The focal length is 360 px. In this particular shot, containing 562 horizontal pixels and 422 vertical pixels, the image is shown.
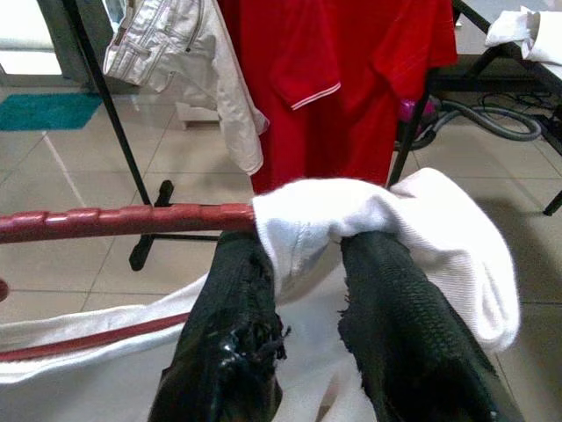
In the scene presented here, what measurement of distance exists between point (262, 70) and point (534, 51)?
1.489 feet

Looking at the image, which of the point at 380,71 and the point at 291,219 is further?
the point at 380,71

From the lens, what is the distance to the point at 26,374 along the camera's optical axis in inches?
5.48

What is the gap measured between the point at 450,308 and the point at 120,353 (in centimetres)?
12.5

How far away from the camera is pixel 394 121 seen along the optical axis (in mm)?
756

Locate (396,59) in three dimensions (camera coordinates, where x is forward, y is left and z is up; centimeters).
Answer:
(62.5, -20.4, 26.5)

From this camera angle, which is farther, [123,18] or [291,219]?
[123,18]

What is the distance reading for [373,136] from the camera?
2.585 feet

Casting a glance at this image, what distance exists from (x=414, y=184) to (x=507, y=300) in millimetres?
41

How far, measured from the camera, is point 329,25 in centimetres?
59.6

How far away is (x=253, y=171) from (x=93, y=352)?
69.2 cm

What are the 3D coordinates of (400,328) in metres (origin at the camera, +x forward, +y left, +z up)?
(0.061, -0.021, -0.021)

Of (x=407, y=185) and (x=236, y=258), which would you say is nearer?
(x=236, y=258)

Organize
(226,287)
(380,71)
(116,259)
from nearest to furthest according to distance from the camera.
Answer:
(226,287)
(380,71)
(116,259)

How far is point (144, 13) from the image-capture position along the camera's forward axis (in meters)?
0.60

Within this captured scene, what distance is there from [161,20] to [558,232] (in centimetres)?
122.2

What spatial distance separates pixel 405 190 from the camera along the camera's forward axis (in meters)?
0.11

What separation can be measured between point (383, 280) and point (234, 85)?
25.79 inches

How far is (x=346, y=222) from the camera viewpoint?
0.08m

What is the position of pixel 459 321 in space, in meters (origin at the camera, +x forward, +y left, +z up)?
(0.061, -0.031, -0.020)

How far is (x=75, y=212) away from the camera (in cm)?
9.5

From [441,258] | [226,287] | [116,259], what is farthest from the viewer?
[116,259]

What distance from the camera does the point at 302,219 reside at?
3.22 inches
